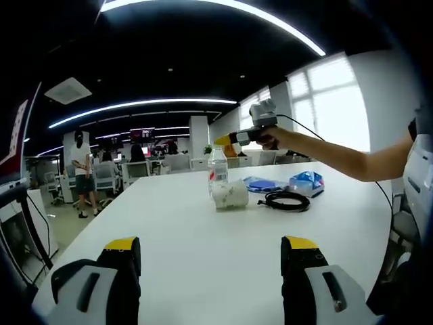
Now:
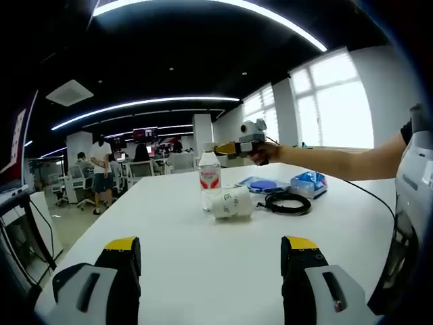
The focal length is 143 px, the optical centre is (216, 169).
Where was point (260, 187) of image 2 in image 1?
[259, 187]
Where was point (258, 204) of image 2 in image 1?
[259, 201]
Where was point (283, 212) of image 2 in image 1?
[283, 209]
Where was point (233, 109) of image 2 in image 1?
[230, 112]
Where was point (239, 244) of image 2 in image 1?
[243, 238]
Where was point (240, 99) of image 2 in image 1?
[237, 102]
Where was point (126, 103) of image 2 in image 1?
[124, 103]
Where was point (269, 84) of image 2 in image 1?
[267, 88]
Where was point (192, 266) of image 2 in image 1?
[198, 260]
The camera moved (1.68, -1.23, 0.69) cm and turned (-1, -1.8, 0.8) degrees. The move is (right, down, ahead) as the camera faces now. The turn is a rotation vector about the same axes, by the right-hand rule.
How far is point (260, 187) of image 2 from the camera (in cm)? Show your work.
In image 1: (259, 187)
Lens distortion: small
Corrected for the turn = (259, 187) rotated by (1, 1.8, -0.8) degrees = (264, 184)
Shift in x = 264 - 260 = 4 px, too small to triangulate
Depth by eye ≈ 51.3 cm
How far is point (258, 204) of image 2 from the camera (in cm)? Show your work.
In image 1: (259, 201)
Lens distortion: small
Corrected for the turn = (259, 201) rotated by (1, 1.8, -0.8) degrees = (264, 198)
Shift in x = 264 - 258 = 6 px, too small to triangulate
Depth by eye ≈ 36.4 cm
